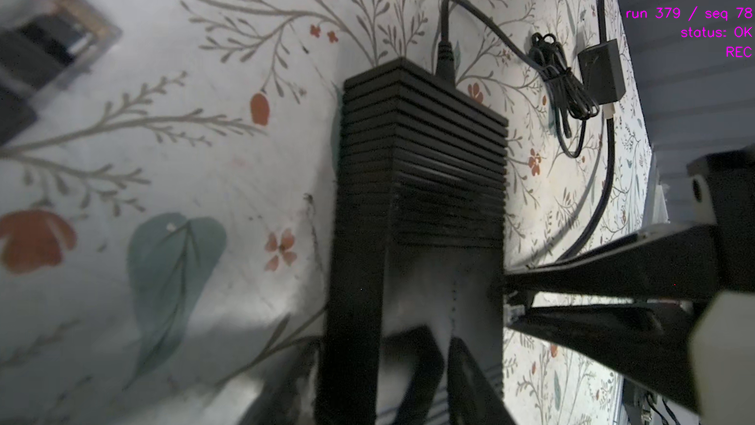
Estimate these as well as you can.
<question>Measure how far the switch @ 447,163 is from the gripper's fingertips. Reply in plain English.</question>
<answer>approx 0.059 m</answer>
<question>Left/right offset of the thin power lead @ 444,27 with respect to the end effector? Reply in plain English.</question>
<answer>About 0.031 m right, I think.</answer>
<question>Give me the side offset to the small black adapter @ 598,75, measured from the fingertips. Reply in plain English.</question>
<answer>Roughly 0.196 m right for the small black adapter @ 598,75.</answer>
